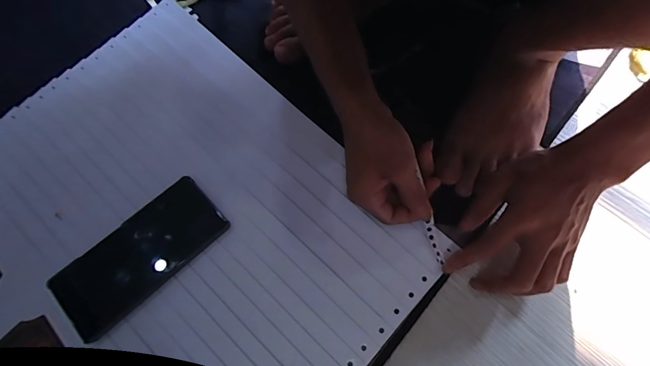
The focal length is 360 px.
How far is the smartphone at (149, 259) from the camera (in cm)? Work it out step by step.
Edge pixels: (66, 316), (213, 203)
Real span across the line of sight: about 18.7 cm
Span in pixels = sqrt((213 - 66)^2 + (316 - 203)^2) = 185 px
Depth = focal length * real span / span in pixels = 360 * 18.7 / 185 = 36.4 cm
